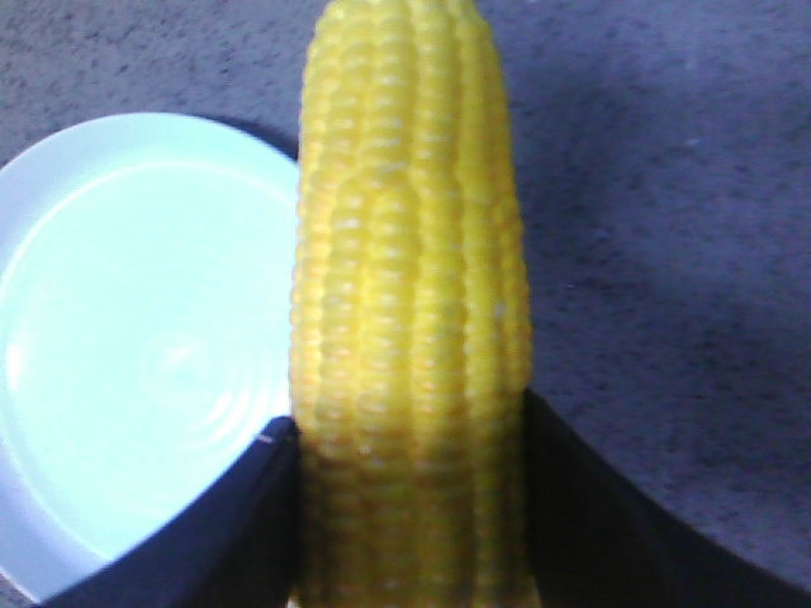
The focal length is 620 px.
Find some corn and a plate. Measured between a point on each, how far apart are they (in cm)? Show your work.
Corn: at (406, 305), depth ≈ 10.0 cm
Plate: at (127, 356), depth ≈ 24.0 cm
Offset across the image ≈ 10.8 cm
Depth offset = 24.0 - 10.0 = 14.0 cm
Distance = √(offset across the image² + depth offset²) = √(10.8² + 14.0²) = 17.7 cm
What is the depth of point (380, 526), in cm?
9.6
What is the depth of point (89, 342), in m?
0.243
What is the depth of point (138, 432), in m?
0.239
